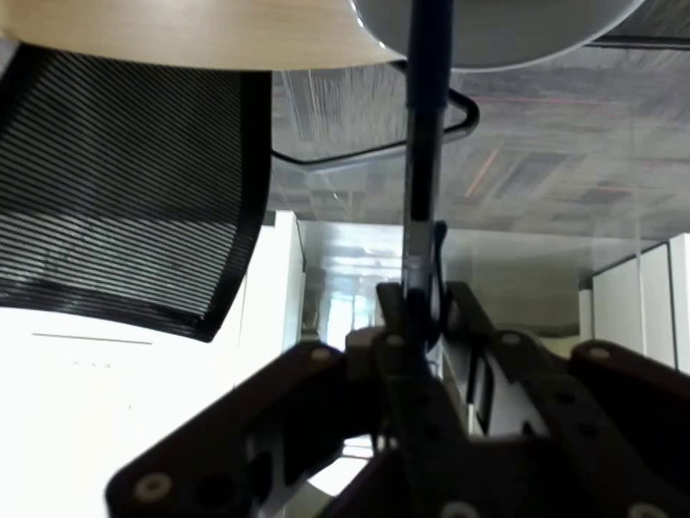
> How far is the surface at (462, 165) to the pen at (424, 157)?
2.46 metres.
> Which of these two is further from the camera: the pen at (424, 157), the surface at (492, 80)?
The surface at (492, 80).
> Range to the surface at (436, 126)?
0.14 metres.
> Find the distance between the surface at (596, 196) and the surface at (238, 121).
2.48 metres.
